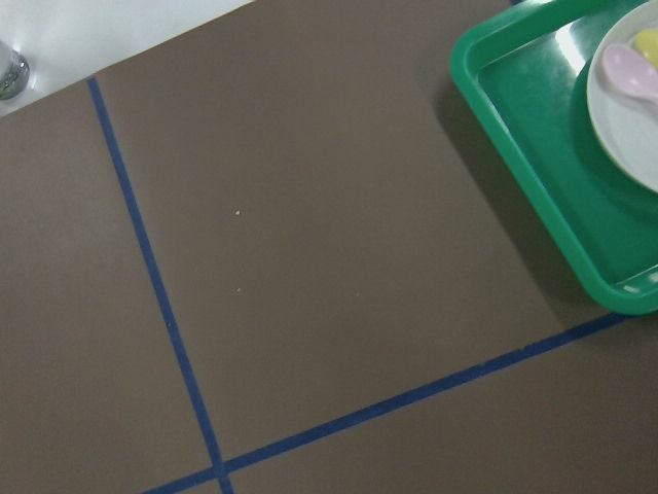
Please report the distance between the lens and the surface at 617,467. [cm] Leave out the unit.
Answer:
35.7
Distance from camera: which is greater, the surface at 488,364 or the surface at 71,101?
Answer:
surface at 71,101
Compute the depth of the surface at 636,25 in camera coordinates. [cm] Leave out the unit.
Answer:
38.1
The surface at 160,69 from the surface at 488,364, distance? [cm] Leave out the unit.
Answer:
40.1
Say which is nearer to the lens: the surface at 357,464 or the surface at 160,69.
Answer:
surface at 357,464
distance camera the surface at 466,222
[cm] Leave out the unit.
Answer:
39.9
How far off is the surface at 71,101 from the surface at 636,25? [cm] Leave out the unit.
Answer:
51.0
